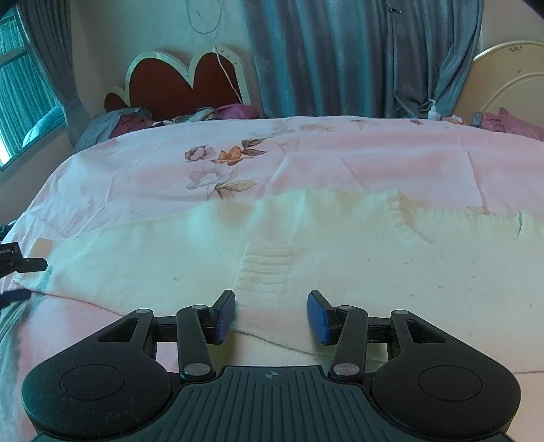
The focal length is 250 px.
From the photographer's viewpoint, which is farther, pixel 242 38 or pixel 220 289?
pixel 242 38

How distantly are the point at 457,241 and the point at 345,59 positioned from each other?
131.8cm

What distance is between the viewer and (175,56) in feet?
4.323

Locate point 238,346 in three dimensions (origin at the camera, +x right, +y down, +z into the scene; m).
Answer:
(-0.022, 0.071, 0.149)

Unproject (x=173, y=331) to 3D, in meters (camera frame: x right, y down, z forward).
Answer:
(-0.038, 0.037, 0.088)

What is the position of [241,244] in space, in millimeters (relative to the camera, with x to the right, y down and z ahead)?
(-27, 8, 215)

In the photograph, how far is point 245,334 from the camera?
15.5cm

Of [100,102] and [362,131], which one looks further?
[100,102]

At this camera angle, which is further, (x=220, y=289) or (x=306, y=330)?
(x=220, y=289)

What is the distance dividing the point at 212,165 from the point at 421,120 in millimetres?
345

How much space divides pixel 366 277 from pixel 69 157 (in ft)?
2.209

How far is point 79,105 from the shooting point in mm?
1447

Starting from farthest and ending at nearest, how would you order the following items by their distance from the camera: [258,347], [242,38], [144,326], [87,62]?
[87,62], [242,38], [258,347], [144,326]

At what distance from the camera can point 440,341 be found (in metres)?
0.065

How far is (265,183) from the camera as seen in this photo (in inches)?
10.79

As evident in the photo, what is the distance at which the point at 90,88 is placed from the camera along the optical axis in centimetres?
151.8

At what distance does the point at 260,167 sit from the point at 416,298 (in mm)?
225

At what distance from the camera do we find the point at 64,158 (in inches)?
57.51

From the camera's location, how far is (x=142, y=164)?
1.221ft

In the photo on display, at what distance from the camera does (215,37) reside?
3.892 feet

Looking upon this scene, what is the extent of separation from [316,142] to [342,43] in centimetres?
115.9

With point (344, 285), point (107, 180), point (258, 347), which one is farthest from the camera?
point (107, 180)

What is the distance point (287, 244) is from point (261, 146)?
0.184 metres
